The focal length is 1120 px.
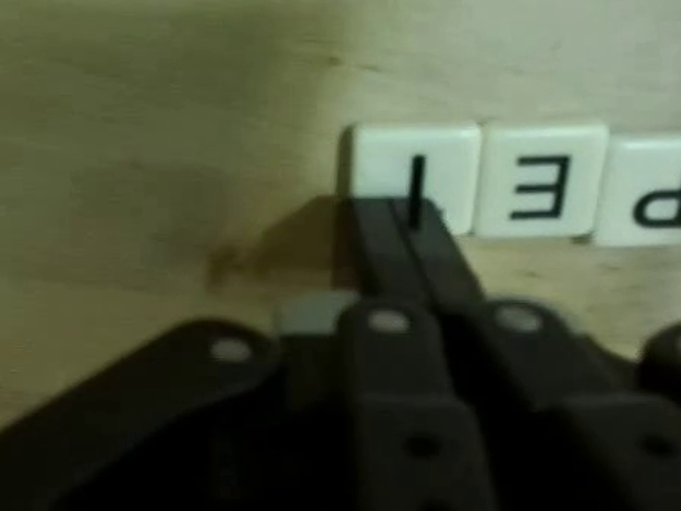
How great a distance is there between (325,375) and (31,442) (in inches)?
1.44

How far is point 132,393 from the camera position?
0.112 m

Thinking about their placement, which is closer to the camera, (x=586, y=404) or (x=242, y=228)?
(x=586, y=404)

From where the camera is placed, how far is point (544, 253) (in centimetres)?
18.7

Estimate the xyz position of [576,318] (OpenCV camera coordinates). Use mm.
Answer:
(38, 10, 195)

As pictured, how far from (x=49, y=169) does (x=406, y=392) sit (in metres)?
0.077

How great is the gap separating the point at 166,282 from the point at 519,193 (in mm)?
56

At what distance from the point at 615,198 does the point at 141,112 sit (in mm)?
74

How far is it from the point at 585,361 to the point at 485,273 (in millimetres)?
63

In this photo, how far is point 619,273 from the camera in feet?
0.627

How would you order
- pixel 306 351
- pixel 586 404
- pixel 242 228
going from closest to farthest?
1. pixel 586 404
2. pixel 306 351
3. pixel 242 228

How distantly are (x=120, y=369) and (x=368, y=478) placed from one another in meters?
0.033

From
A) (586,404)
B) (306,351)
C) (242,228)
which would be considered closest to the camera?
(586,404)

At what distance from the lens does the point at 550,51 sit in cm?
16.6

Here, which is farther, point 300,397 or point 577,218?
point 577,218

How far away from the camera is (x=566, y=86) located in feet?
0.556

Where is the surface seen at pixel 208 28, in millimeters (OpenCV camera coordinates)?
(-19, -32, 156)

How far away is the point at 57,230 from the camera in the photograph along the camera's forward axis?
17.0 cm

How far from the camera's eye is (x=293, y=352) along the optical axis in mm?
133

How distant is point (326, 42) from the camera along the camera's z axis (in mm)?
160

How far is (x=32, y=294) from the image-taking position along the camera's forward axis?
17.6cm

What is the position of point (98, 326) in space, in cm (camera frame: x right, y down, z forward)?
(-4.0, 1.2, 18.2)

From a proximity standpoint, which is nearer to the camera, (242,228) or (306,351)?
(306,351)
